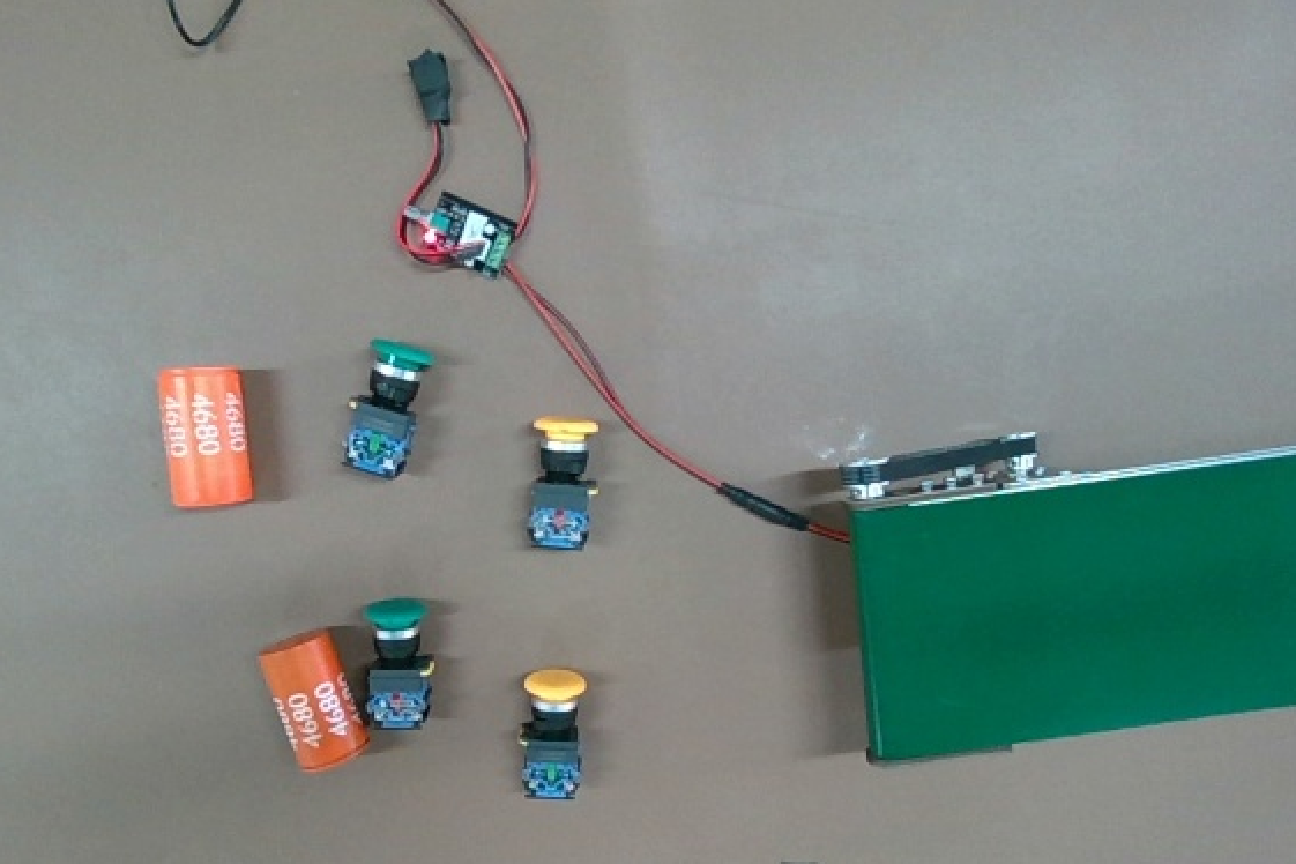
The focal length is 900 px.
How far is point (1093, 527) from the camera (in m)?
0.496
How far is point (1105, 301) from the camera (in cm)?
54.4
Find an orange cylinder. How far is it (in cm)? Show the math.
Position in the image: (202, 400)
Edges: (196, 369), (214, 504)
Size in pixels = √((214 - 196)² + (504 - 369)²) = 136 px
True size ≈ 7.9 cm
Distance from the camera = focal length × true size / size in pixels = 900 × 7.9 / 136 = 52.3 cm
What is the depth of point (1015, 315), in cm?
54.6
